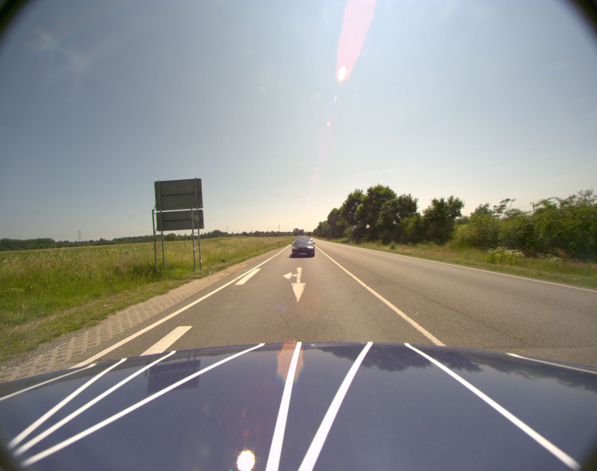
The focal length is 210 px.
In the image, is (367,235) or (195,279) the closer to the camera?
(195,279)

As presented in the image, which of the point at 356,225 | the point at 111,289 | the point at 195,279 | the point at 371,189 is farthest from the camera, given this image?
the point at 356,225

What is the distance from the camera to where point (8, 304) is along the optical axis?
515cm

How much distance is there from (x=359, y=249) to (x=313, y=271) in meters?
14.2

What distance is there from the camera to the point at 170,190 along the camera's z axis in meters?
9.87

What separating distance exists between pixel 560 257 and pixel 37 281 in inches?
698

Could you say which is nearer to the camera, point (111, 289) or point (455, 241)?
point (111, 289)

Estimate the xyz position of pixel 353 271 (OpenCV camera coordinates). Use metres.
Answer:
(2.40, 1.51, 9.29)

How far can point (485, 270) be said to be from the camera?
8.53 meters

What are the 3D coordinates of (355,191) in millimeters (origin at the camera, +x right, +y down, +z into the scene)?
(12119, -10091, 45421)

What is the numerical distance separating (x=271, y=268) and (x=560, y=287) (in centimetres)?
1017

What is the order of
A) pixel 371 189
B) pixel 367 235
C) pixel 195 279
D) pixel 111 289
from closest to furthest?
pixel 111 289
pixel 195 279
pixel 371 189
pixel 367 235

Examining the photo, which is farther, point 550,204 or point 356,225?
point 356,225

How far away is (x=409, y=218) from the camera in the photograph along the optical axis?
27016mm

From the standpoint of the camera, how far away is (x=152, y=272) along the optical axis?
26.8 feet

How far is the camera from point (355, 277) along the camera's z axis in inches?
311

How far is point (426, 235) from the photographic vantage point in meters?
21.0

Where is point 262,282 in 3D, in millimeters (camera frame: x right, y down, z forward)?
(-1338, 1627, 7538)

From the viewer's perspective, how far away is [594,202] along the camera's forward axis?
927 cm

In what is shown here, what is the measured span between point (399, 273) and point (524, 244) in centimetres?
916

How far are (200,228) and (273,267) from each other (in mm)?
4083

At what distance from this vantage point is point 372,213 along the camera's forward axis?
35653 mm

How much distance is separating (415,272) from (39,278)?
12.7 m
